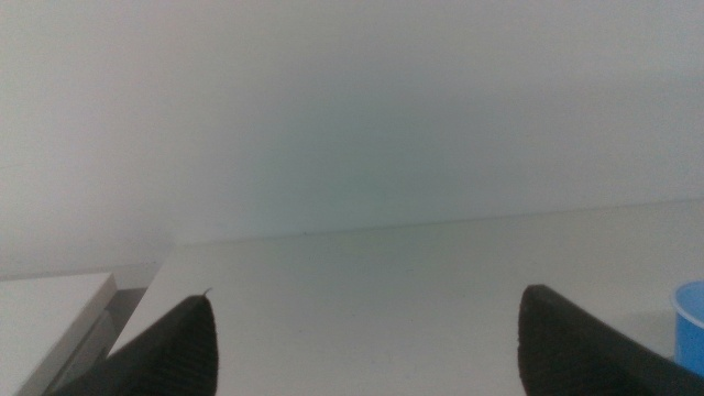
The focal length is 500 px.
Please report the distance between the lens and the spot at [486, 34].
It's 58.7 centimetres away.
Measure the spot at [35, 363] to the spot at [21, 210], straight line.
They're about 27.2 centimetres apart.
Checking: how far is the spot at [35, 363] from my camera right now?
About 44.3 centimetres from the camera.
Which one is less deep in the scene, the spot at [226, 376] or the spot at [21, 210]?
It looks like the spot at [226, 376] is nearer.
